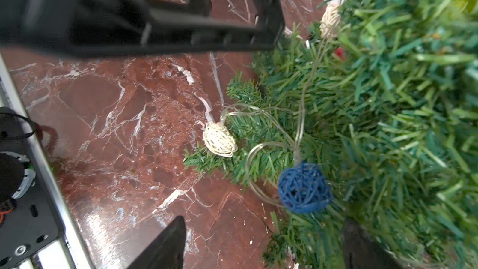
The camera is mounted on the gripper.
**Question:** Should you shift left or right to be lined up with the blue ball?
**Answer:** Right.

